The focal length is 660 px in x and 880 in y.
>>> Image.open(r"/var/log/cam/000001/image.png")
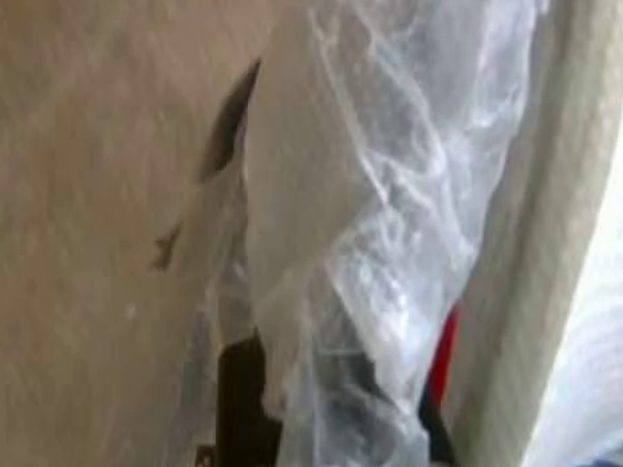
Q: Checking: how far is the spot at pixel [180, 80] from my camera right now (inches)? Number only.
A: 25.6
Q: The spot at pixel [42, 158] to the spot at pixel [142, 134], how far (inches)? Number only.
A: 3.8
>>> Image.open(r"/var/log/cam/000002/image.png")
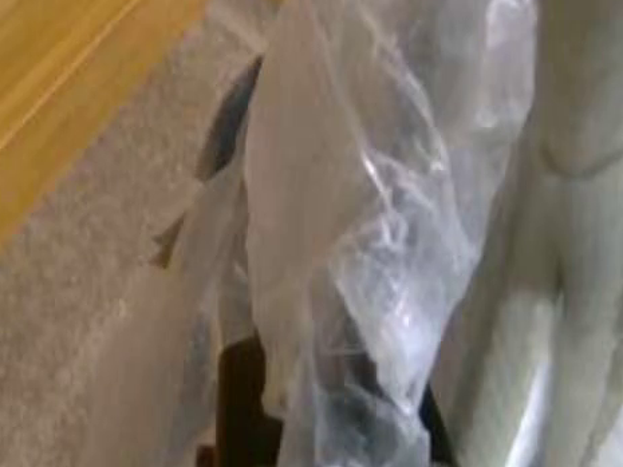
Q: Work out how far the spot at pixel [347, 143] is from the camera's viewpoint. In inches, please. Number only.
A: 4.2
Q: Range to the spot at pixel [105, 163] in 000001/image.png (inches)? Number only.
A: 22.6
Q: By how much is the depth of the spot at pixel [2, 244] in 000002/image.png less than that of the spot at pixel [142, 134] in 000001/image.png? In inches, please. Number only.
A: 4.0
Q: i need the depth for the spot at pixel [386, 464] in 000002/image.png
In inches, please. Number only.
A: 3.8
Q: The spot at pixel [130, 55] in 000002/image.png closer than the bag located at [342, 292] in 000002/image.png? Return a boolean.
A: false
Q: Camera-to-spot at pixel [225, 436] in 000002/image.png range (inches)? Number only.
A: 4.4
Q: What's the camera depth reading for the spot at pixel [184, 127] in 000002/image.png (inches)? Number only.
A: 24.2
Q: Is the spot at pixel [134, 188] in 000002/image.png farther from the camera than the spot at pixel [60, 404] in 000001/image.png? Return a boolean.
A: true
